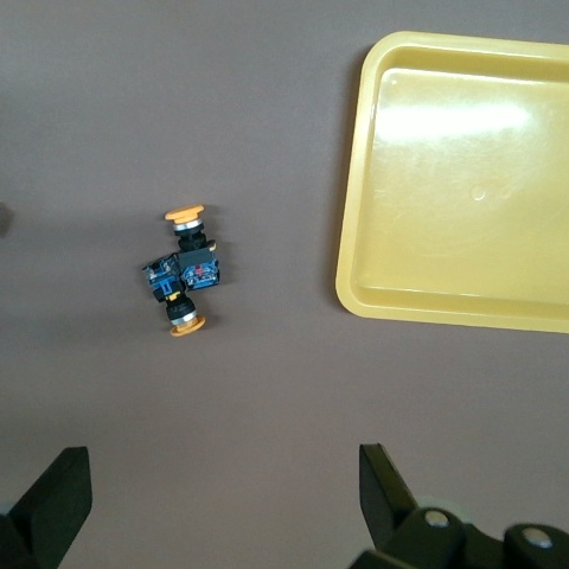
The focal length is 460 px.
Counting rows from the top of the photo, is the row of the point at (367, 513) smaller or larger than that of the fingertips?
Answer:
The row number is larger for the point at (367, 513).
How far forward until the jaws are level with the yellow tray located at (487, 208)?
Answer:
The yellow tray: 309mm.
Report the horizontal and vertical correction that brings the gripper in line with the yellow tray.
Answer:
Correction is 249mm to the right and 104mm up.
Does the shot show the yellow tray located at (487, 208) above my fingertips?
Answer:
Yes.
